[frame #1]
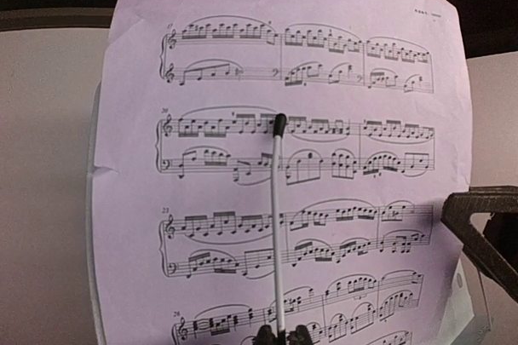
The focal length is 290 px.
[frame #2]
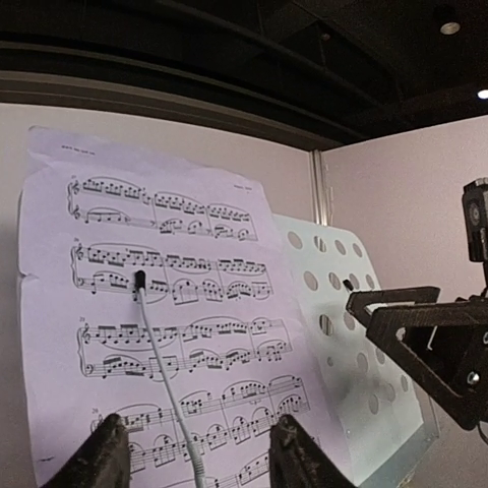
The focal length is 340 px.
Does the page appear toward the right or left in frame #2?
left
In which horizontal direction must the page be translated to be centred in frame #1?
left
